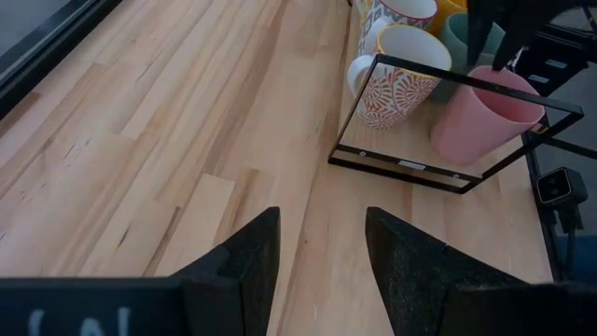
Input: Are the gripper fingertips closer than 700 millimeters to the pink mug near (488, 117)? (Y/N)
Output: Y
